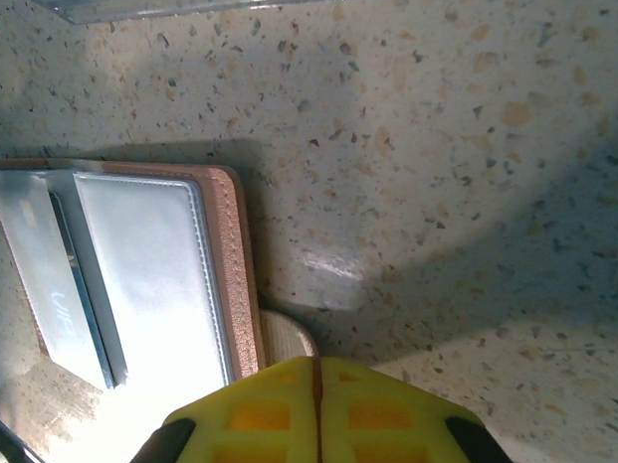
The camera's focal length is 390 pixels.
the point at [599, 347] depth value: 69 mm
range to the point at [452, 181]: 74 mm
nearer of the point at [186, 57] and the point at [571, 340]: the point at [571, 340]
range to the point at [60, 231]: 142 mm
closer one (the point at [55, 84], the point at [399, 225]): the point at [399, 225]
